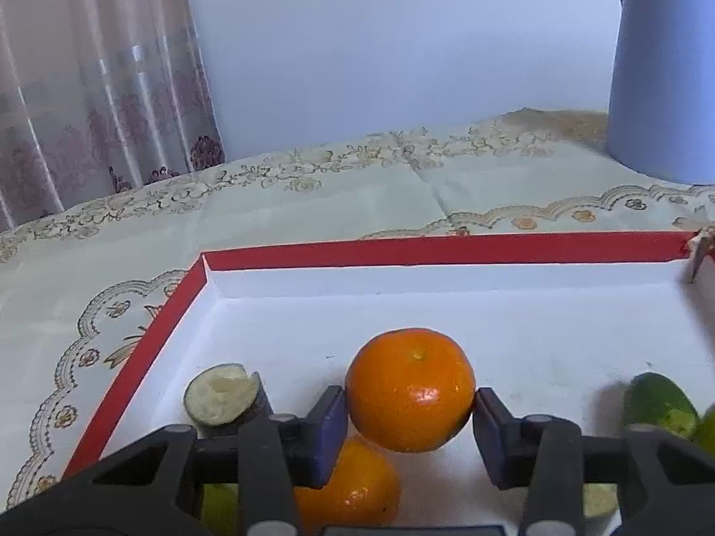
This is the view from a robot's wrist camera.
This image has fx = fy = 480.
Operator: A horizontal scan of the image sees the blue kettle before the orange seen at (x=409, y=385). At which edge, left or right, does the scan finish?
Robot: left
Operator: With a gradient filter shading the upper part of the frame, which of the blue kettle or the orange seen at (x=409, y=385) receives heavier shading?
Robot: the blue kettle
Operator: Were the photo printed and hung upside down on a wall, which of the blue kettle or the orange seen at (x=409, y=385) would be seen nearer the floor?
Robot: the blue kettle
Operator: If you ran np.fliplr on the photo, which side would the blue kettle appear on, right or left?
Robot: left
Operator: Consider two claims. First: the orange seen at (x=409, y=385) is farther from the lens than the blue kettle. Second: the blue kettle is farther from the lens than the orange seen at (x=409, y=385). Which one is correct, the second claim or the first claim?
Robot: the second claim
